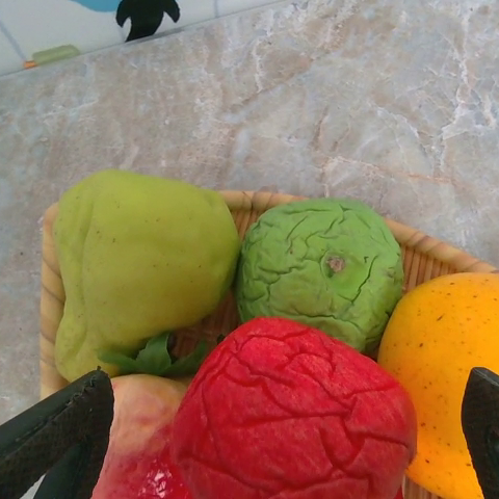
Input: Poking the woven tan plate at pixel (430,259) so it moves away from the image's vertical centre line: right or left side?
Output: left
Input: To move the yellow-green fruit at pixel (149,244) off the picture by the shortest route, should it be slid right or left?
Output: left
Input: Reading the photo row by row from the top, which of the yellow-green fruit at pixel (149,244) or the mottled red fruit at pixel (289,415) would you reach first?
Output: the yellow-green fruit
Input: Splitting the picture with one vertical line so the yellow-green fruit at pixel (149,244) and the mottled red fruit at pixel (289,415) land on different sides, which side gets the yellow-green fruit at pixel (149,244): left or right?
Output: left
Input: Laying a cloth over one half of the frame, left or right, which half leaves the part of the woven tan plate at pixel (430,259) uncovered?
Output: left
